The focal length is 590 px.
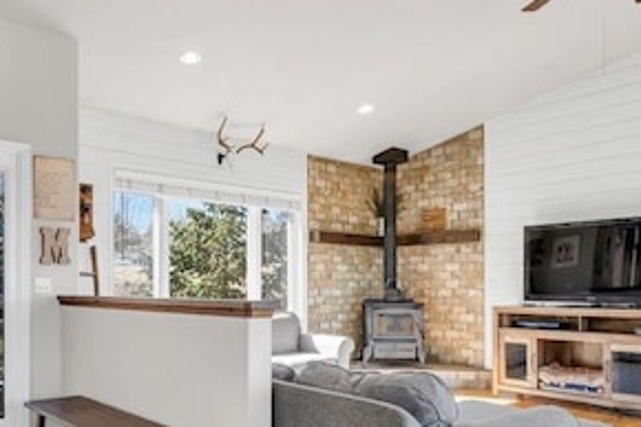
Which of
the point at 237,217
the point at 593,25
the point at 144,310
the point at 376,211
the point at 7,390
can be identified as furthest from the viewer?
the point at 376,211

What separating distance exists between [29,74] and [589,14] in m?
4.37

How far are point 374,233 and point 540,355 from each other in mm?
2663

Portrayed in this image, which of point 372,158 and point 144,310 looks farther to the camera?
point 372,158

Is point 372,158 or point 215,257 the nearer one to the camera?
point 215,257

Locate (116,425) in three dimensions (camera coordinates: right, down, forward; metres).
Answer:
(-1.04, 1.07, 2.80)

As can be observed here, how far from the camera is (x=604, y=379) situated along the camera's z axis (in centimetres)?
560

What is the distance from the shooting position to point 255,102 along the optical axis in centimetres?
566

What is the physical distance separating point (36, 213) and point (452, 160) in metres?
5.13

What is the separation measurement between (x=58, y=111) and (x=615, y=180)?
5.12 meters

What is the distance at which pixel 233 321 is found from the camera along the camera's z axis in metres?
2.49

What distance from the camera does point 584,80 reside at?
255 inches

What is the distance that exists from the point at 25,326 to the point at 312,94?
3271 millimetres

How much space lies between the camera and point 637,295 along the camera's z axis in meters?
5.62

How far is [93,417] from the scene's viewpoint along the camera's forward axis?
2966 mm

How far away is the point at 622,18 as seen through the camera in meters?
5.45

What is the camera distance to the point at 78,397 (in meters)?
3.48

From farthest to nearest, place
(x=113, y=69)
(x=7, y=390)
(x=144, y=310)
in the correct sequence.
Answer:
(x=113, y=69) > (x=7, y=390) > (x=144, y=310)

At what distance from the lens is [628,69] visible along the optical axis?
618cm

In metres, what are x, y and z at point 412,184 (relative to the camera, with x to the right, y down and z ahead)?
(1.13, -0.33, 7.98)

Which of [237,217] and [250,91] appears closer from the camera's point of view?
[250,91]

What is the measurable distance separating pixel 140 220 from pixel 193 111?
3.85 ft

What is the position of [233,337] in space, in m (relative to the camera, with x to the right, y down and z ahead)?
(-0.39, 0.54, 2.50)
